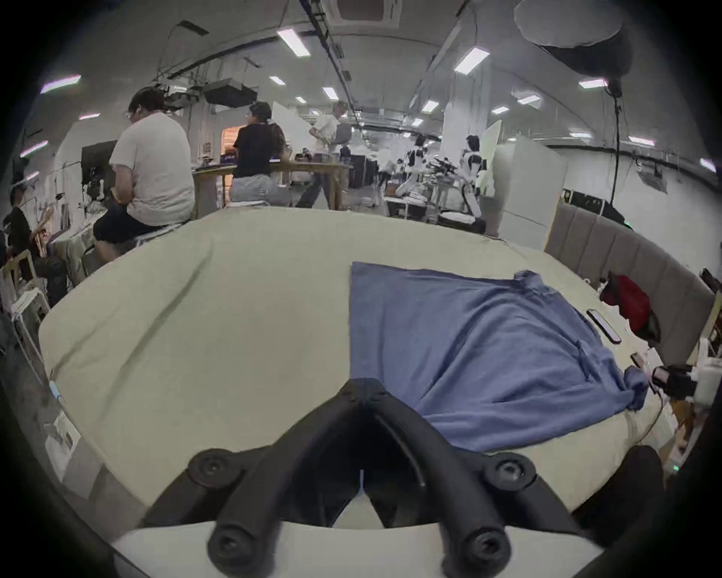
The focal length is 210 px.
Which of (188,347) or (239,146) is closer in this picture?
(188,347)

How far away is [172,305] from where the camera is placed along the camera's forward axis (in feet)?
0.944

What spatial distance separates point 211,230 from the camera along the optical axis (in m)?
0.671

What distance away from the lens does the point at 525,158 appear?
2.054 m

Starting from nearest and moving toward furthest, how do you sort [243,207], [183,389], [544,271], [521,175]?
1. [183,389]
2. [544,271]
3. [243,207]
4. [521,175]

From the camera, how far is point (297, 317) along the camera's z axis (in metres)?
0.316

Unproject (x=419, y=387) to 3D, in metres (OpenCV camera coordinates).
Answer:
(0.068, 0.116, 0.230)

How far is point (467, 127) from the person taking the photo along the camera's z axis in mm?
4087

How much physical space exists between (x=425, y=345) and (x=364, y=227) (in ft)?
2.062

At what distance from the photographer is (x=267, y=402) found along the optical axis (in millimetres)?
190

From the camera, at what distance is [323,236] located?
669 mm

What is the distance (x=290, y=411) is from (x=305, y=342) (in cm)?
10.1

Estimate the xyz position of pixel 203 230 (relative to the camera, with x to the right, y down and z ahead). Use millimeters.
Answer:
(-620, -233, 673)

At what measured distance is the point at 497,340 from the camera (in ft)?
1.007

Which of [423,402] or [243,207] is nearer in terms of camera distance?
[423,402]

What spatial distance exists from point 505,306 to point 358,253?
39.0cm

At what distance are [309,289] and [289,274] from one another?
0.243 ft

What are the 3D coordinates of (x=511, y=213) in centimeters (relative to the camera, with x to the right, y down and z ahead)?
(221.1, -112.9, 252.2)

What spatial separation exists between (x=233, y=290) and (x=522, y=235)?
3.627 meters

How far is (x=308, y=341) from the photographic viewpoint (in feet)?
0.908

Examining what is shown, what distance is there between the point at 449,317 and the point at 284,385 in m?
0.281

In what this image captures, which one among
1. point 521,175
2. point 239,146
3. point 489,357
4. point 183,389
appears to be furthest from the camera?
point 521,175

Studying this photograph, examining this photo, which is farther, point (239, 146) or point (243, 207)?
point (239, 146)
